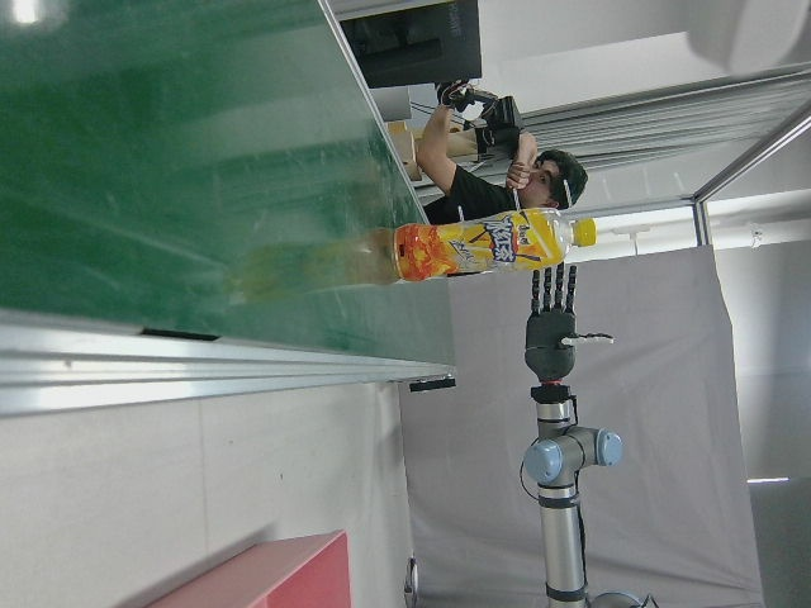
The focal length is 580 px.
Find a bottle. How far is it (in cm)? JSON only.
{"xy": [527, 240], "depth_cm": 64.1}
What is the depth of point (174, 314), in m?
0.183
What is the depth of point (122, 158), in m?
0.164
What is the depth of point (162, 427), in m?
0.521
